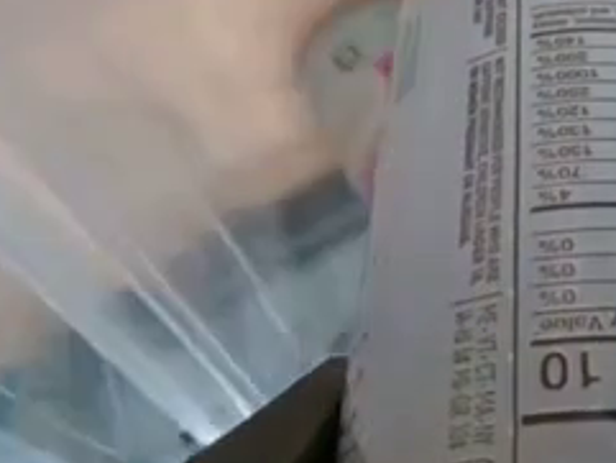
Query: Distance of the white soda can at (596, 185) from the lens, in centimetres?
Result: Looks like 7.9 centimetres.
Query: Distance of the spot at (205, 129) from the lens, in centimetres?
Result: Looks like 28.2 centimetres.
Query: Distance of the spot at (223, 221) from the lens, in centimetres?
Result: Looks like 31.1 centimetres.
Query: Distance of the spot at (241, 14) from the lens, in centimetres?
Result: Looks like 25.7 centimetres.
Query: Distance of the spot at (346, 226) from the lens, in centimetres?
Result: Looks like 33.2 centimetres.
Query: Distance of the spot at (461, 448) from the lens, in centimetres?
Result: Looks like 6.8 centimetres.
